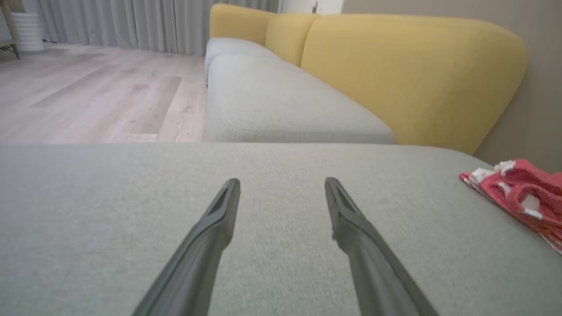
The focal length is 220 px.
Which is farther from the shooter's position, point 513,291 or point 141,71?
point 141,71

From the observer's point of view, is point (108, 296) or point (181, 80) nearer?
point (108, 296)

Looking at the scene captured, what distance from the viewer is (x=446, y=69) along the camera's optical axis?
58.1 cm

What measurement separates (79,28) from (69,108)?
2.52m

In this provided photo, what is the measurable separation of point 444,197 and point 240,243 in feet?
0.97

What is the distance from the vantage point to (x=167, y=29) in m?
2.91

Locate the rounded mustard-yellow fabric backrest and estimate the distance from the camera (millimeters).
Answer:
(412, 74), 674 millimeters

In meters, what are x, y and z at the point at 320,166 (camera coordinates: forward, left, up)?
(0.324, -0.059, 0.001)

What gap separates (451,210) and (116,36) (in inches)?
157.06

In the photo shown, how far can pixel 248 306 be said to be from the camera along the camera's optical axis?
15.1cm

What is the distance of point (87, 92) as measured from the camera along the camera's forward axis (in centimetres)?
139.5

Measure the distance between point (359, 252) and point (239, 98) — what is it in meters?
0.62

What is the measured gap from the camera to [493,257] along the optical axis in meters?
0.22

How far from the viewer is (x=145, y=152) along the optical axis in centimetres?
30.0

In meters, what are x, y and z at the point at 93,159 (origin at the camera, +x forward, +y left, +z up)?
(0.267, 0.241, 0.009)

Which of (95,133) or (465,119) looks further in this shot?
(95,133)

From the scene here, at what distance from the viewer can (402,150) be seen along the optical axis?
1.497 feet

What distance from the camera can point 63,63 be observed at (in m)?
1.89
